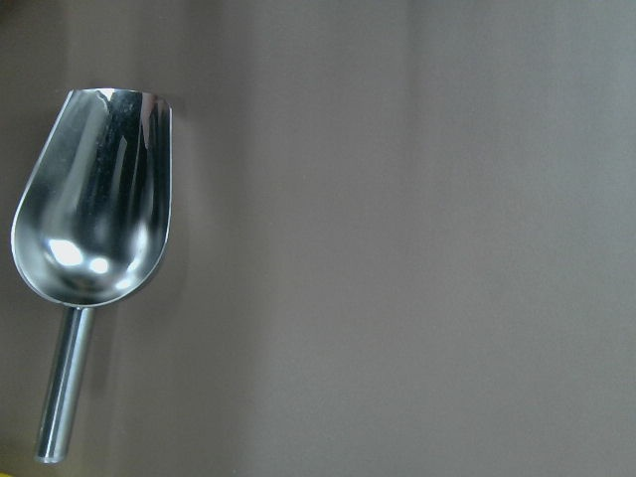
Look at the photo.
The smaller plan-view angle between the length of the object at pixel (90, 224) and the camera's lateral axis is 90 degrees.
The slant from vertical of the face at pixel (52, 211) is 75 degrees.
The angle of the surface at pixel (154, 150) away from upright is 62 degrees.
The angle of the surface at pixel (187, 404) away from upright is 90 degrees.
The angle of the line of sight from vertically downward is 4 degrees.
